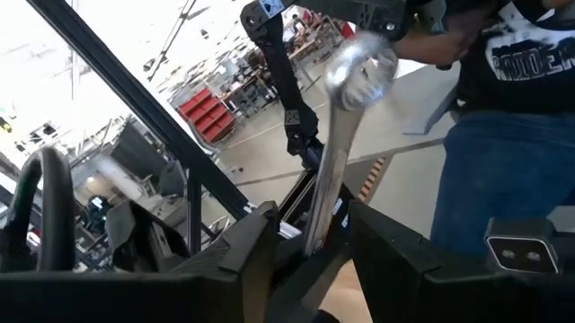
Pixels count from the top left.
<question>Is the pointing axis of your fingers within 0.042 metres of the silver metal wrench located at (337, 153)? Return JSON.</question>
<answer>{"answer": true}</answer>
